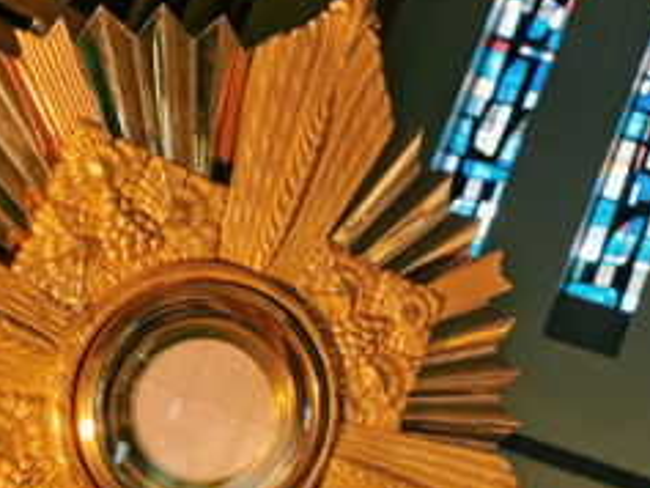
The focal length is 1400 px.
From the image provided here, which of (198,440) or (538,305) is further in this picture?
(538,305)

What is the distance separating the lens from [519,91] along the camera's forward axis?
6.67m

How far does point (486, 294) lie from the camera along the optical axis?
2.38m

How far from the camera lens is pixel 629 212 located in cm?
646

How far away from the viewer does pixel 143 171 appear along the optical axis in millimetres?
1958

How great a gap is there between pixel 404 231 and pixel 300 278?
0.27 meters

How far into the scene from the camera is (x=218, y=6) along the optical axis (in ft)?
18.0

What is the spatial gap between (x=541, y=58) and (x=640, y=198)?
0.84 metres

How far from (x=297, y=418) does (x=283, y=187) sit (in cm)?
34

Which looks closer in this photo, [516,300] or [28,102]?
[28,102]

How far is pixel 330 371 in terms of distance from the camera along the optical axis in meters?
2.09

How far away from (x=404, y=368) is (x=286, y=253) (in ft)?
0.96

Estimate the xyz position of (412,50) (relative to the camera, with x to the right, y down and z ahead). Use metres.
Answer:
(0.42, -0.92, 6.60)

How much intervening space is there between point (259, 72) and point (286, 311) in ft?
1.18

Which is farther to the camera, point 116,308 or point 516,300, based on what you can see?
point 516,300

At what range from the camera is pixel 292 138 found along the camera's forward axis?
6.99ft

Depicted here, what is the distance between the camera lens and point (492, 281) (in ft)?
7.87

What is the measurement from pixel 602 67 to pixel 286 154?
4612 millimetres

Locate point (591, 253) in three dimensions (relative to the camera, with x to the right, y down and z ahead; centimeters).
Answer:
(124, 4, 644)

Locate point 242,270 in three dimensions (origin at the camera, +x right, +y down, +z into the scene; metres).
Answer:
(-0.12, 0.04, 2.02)

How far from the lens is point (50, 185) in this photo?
75.4 inches
